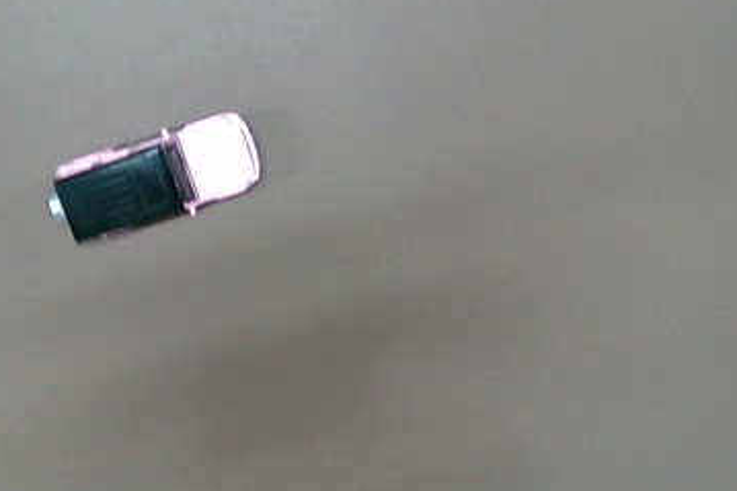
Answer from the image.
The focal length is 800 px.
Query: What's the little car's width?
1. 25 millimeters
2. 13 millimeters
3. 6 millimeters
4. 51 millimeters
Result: 4. 51 millimeters
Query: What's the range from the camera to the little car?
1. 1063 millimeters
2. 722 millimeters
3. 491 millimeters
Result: 3. 491 millimeters
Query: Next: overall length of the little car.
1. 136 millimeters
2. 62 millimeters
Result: 1. 136 millimeters
